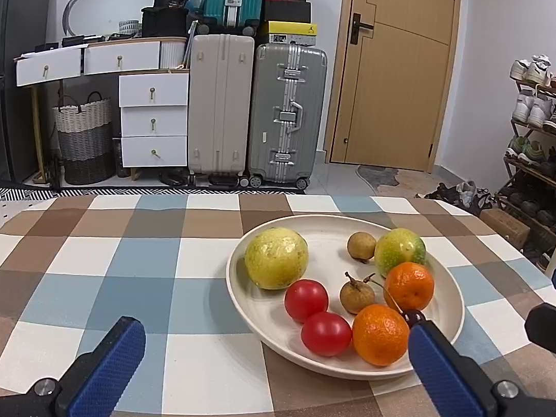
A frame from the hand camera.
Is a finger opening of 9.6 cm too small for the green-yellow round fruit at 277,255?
no
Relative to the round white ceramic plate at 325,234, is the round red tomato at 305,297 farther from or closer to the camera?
closer
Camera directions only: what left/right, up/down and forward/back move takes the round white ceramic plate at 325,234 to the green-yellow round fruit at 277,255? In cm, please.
5.0 cm to the left / 1.3 cm down / 9.8 cm back
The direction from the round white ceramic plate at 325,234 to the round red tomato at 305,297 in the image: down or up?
down
